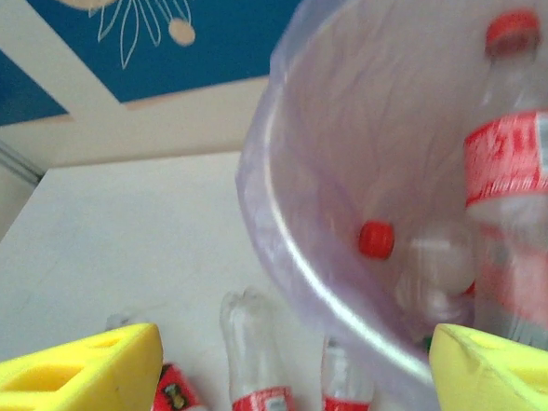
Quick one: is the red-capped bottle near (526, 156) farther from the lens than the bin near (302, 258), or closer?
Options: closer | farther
farther

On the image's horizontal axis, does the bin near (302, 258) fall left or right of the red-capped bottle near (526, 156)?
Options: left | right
left

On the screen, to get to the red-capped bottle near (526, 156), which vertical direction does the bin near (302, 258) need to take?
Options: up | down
up

